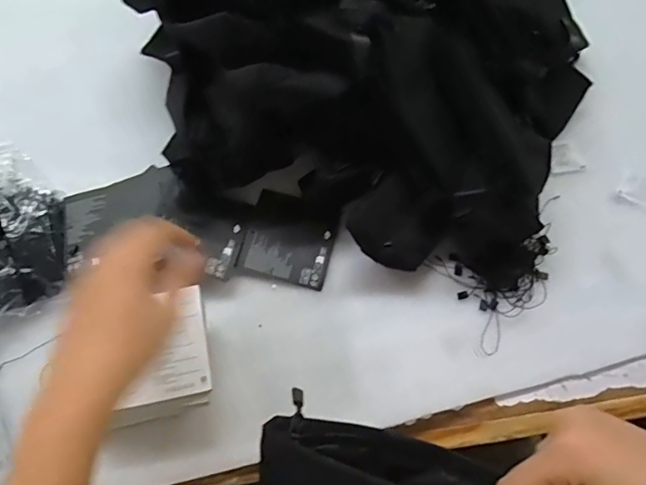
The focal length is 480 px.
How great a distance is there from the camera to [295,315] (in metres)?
0.458

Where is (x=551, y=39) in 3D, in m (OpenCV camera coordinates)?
(0.212, -0.189, 0.464)

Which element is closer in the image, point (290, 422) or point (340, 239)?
point (290, 422)

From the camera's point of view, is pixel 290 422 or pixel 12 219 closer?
pixel 290 422

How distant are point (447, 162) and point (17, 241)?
1.328ft

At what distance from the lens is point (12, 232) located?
43.0 centimetres

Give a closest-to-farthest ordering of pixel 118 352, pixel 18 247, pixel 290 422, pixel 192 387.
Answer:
pixel 118 352 < pixel 290 422 < pixel 192 387 < pixel 18 247

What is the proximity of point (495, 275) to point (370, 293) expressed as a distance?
11.9 cm

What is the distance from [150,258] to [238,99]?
197mm

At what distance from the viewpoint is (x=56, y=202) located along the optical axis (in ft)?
1.535

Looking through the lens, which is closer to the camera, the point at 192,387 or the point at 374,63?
the point at 192,387

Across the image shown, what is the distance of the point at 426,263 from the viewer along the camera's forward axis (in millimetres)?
487

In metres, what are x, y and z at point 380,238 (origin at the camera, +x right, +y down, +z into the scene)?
(0.053, -0.003, 0.452)

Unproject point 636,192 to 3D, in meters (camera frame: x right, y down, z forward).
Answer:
(0.326, -0.052, 0.526)

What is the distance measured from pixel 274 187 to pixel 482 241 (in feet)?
0.706

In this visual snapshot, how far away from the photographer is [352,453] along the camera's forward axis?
1.046 ft

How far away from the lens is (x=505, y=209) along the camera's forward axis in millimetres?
451

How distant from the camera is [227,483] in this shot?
0.396 metres

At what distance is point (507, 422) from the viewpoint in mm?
428

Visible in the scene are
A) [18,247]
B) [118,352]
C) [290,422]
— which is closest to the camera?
[118,352]

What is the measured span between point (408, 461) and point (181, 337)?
19.9 centimetres

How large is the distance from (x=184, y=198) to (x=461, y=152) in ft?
0.891

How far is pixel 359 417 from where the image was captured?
16.52 inches
